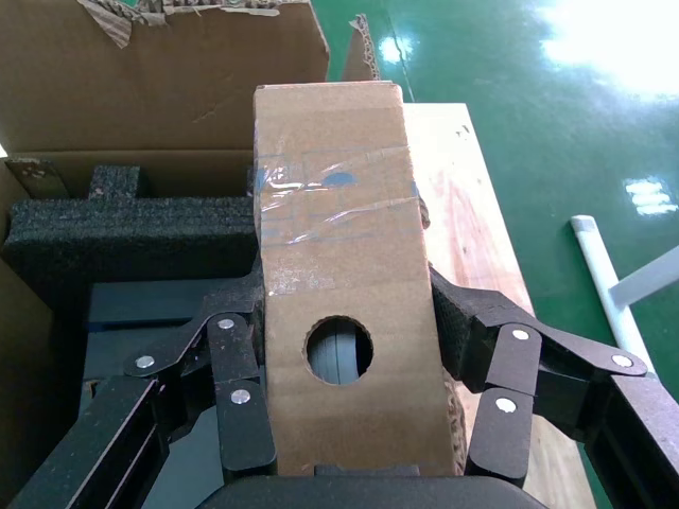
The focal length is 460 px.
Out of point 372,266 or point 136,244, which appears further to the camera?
point 136,244

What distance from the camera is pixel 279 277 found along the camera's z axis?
5.30 inches

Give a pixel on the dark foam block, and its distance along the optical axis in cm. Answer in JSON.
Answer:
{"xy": [125, 227], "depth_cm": 37.4}

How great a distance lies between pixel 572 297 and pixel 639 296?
16.6 cm

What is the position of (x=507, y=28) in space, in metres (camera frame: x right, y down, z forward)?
(0.644, -0.872, 1.819)

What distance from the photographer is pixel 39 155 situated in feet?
1.25

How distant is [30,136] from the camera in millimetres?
365

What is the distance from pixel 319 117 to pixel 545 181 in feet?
5.11

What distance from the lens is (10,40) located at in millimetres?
300

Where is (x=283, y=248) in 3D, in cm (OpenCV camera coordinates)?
(-1.7, -0.2, 13.7)

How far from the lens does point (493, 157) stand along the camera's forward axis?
1.54 metres

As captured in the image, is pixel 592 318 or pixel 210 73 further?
pixel 592 318

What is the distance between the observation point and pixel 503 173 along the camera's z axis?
1523 mm

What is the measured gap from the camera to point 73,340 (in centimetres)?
49.8

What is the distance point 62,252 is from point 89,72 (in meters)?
0.15

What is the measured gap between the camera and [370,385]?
12.8 centimetres

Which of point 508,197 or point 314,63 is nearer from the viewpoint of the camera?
point 314,63

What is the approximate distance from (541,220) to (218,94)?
1329 mm
